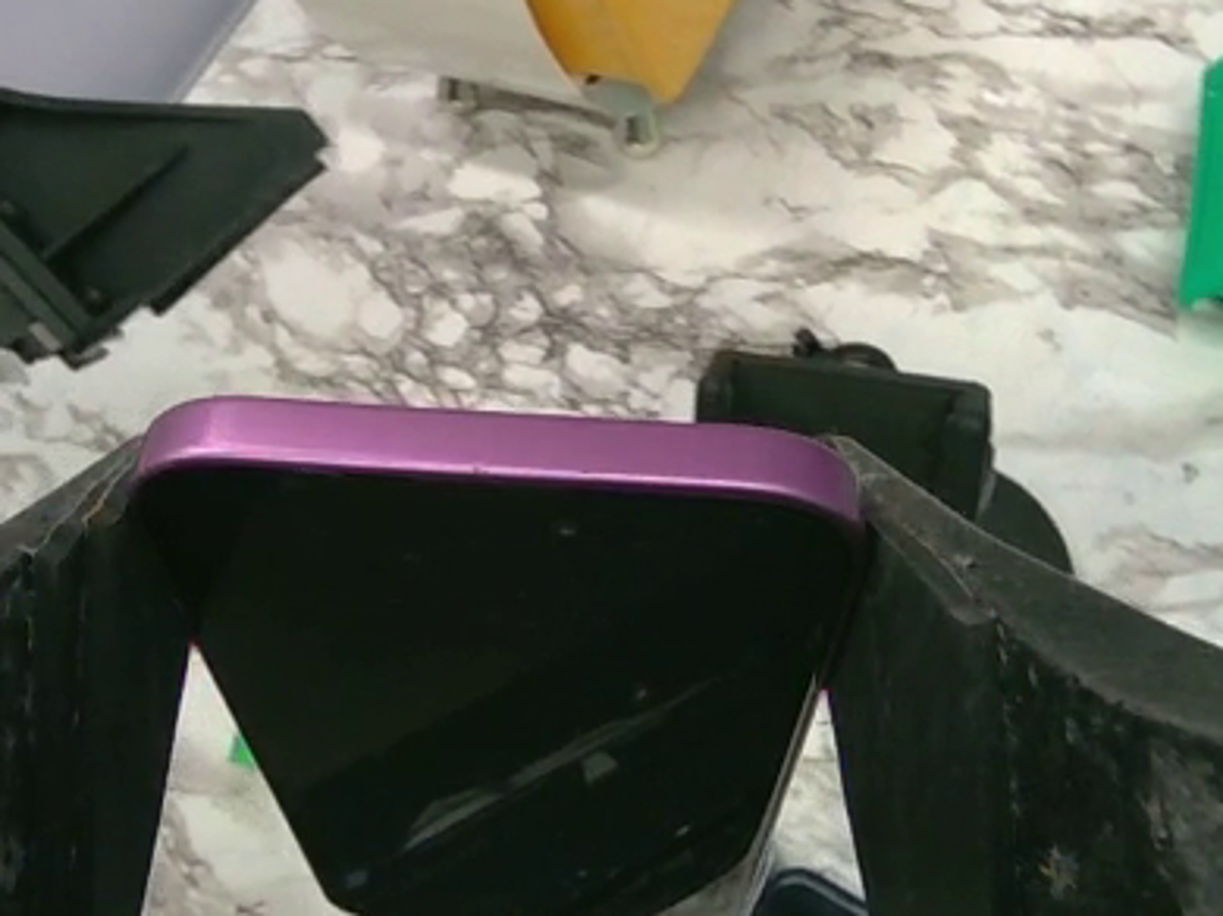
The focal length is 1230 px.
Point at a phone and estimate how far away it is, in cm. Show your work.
Location: (522, 650)
Opposite edges: (206, 658), (817, 691)
Span in the image = sqrt((817 - 206)^2 + (691 - 658)^2) = 612 px
Actual span: about 6.9 cm
Distance from the camera = focal length * actual span / span in the image = 1230 * 6.9 / 612 = 13.9 cm
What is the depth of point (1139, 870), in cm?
6.2
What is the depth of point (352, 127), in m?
0.763
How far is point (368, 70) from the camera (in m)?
0.783
